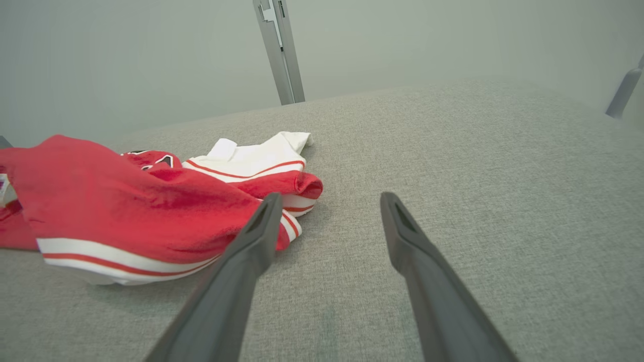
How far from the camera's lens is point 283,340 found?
0.146m

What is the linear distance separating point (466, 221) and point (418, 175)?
2.37 inches

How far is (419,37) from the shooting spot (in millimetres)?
595

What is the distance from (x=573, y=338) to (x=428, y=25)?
2.135 ft

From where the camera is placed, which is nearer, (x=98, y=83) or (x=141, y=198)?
(x=141, y=198)

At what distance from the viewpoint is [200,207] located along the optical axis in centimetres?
16.0

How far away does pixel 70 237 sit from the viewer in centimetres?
13.6

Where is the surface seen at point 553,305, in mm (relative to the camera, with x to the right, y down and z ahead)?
(138, 75, 139)

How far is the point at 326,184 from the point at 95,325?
0.205 meters

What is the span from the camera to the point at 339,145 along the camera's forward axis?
28.6cm

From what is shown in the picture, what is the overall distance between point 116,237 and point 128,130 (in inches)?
30.51

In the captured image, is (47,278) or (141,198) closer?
(141,198)

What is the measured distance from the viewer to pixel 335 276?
0.558 feet

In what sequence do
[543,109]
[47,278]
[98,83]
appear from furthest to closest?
[98,83] > [543,109] > [47,278]

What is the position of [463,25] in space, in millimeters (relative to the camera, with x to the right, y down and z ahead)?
(339, -368, 577)

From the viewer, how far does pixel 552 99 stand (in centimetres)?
31.3

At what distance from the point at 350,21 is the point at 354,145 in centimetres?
44.7

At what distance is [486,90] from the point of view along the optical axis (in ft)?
1.154

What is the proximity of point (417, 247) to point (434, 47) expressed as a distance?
683 mm

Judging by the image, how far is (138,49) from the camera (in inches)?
23.66

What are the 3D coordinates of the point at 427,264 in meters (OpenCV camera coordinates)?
(0.032, 0.025, 0.073)

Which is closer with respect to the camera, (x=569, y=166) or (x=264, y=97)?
(x=569, y=166)

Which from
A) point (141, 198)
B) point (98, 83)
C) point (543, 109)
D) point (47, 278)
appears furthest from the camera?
point (98, 83)
